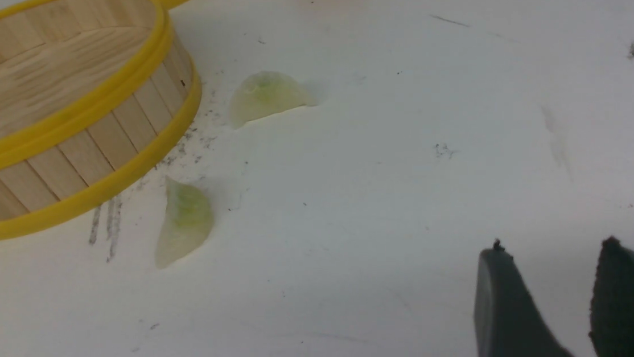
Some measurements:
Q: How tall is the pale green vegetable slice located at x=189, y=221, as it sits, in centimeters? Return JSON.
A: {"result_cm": 1.9}
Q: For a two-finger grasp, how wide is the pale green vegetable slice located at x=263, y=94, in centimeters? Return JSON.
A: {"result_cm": 3.2}
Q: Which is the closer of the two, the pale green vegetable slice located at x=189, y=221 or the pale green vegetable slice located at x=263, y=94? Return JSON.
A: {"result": "pale green vegetable slice located at x=189, y=221"}
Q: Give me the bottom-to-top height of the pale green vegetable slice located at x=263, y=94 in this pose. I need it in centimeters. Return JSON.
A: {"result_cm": 2.5}
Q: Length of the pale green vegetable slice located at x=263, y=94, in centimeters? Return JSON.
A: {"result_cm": 5.2}
